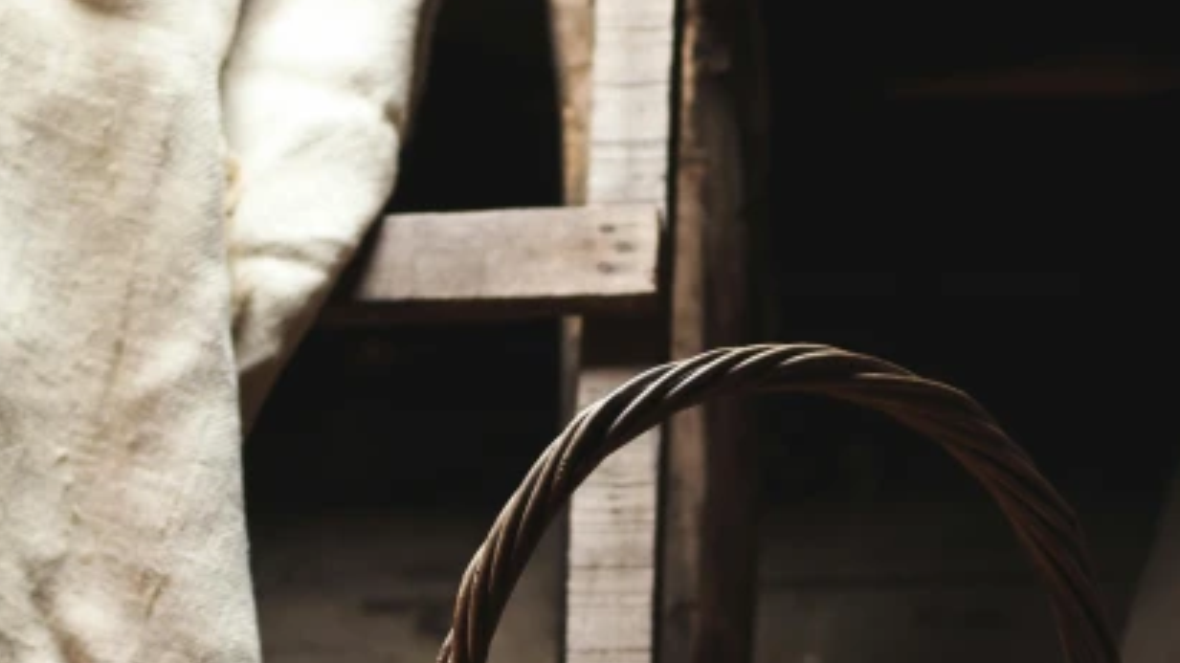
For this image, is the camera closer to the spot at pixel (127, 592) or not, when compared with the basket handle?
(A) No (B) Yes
A
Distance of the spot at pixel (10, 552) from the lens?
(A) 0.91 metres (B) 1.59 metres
B
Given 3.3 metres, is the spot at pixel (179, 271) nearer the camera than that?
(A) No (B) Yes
B
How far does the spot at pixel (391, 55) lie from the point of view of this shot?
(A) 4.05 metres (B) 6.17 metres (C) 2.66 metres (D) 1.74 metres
D
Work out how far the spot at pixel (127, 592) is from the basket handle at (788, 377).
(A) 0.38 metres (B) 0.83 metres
A
